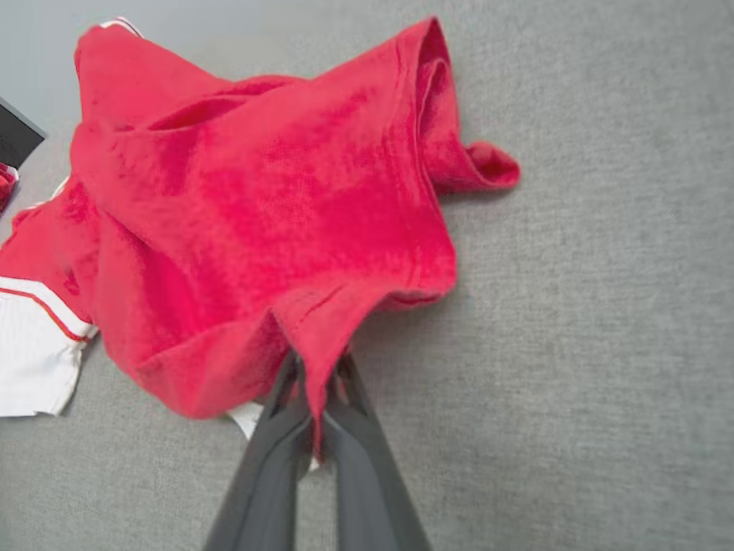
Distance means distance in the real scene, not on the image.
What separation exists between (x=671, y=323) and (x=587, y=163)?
60mm

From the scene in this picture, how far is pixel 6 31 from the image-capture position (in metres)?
0.69

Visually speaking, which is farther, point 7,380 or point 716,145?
point 7,380

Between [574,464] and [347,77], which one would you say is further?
[347,77]

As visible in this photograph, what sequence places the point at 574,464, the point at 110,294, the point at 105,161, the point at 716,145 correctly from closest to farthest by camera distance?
1. the point at 574,464
2. the point at 716,145
3. the point at 110,294
4. the point at 105,161

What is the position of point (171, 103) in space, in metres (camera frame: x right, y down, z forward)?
(-0.122, -0.107, 0.253)

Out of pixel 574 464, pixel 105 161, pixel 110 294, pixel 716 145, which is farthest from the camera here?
pixel 105 161

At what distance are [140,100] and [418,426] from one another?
0.26 m

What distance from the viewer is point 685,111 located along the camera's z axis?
0.481ft

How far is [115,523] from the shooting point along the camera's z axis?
0.16 metres

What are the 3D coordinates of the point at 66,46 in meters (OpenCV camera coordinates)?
(-0.544, -0.420, 0.714)

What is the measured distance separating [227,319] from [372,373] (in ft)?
0.23

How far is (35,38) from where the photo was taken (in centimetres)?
70.4

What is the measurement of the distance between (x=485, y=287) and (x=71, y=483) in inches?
8.43

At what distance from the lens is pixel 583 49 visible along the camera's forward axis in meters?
0.18

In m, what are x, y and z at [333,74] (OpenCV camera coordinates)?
(-0.016, -0.093, 0.199)

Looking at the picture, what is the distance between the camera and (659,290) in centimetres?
12.3

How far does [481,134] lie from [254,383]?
5.11 inches

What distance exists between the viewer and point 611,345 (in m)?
0.12

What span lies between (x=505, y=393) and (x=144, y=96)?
275 mm

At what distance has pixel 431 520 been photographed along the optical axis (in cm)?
11.5

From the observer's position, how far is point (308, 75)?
0.26m

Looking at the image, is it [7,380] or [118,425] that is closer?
[118,425]
